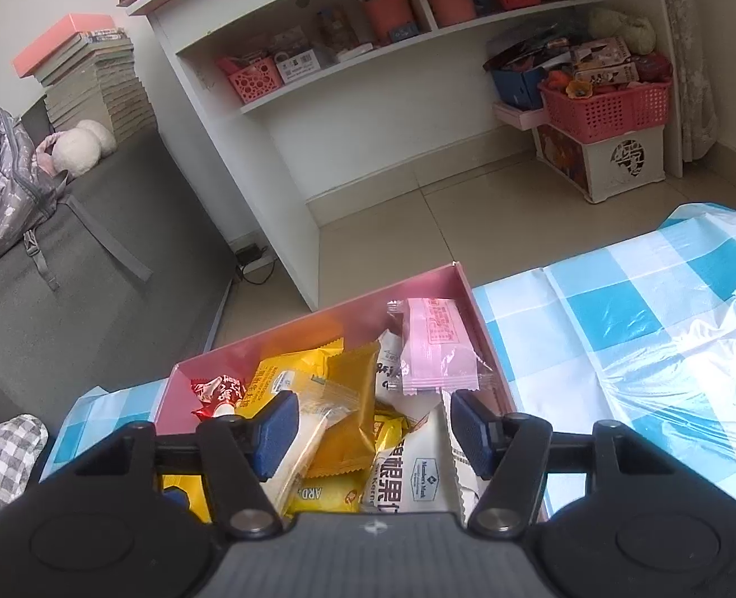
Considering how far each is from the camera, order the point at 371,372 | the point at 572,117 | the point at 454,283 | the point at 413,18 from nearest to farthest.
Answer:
the point at 371,372
the point at 454,283
the point at 572,117
the point at 413,18

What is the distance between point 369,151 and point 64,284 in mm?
873

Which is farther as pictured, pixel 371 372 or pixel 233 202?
pixel 233 202

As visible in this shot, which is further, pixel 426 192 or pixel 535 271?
pixel 426 192

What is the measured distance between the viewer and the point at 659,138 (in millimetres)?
749

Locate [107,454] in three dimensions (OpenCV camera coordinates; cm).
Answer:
(-5.6, 3.3, 7.2)

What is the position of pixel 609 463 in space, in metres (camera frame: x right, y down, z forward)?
(0.047, 0.032, 0.066)

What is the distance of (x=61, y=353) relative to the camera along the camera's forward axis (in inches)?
19.45

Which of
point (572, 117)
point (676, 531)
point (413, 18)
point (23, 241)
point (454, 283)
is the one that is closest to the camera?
point (676, 531)

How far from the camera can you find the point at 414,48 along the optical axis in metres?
0.967

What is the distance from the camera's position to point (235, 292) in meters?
1.120

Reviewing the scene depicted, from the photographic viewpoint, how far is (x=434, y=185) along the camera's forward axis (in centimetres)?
118.7

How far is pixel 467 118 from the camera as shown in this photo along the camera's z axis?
110.3cm

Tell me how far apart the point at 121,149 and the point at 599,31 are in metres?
1.120

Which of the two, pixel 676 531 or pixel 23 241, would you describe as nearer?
pixel 676 531

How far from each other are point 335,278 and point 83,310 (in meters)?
0.600

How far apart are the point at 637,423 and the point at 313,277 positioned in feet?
2.877

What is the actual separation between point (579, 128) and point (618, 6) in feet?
1.239

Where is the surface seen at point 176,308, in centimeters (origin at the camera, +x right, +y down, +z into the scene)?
(-41.1, 1.9, 82.8)

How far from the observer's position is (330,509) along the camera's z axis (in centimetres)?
20.0

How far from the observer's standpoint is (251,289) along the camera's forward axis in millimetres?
1116

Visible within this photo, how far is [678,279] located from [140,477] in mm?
333

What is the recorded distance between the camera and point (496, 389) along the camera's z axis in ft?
0.688
